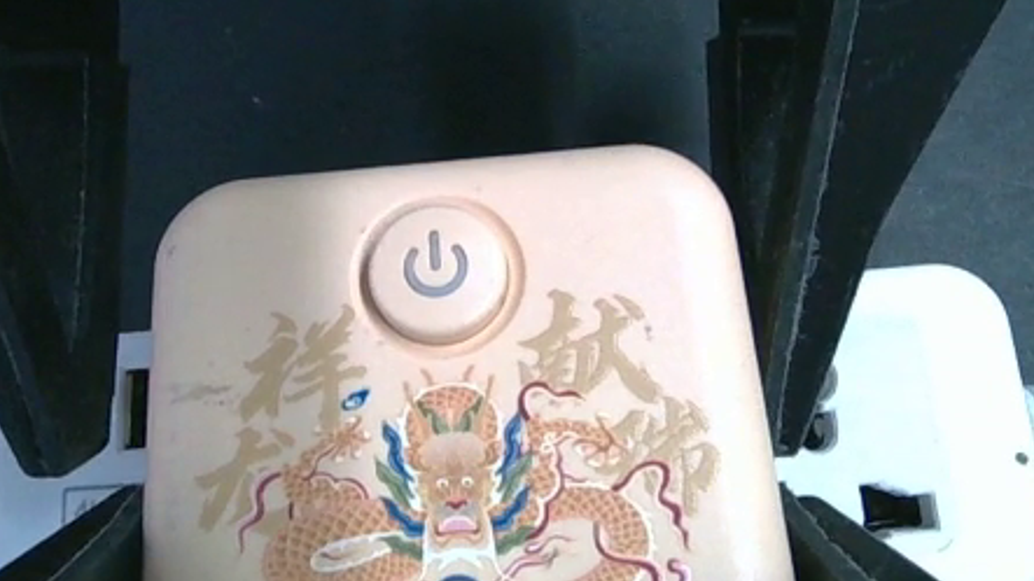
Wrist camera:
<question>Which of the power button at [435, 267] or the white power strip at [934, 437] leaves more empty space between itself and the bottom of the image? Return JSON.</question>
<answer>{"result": "the power button"}</answer>
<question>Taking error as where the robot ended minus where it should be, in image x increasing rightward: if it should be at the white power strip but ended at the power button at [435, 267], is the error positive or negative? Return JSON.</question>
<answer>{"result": "negative"}</answer>
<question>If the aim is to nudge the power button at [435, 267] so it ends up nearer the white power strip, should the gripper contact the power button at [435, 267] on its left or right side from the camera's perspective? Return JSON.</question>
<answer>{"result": "left"}</answer>
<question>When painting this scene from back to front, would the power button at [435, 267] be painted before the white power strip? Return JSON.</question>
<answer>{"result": "no"}</answer>
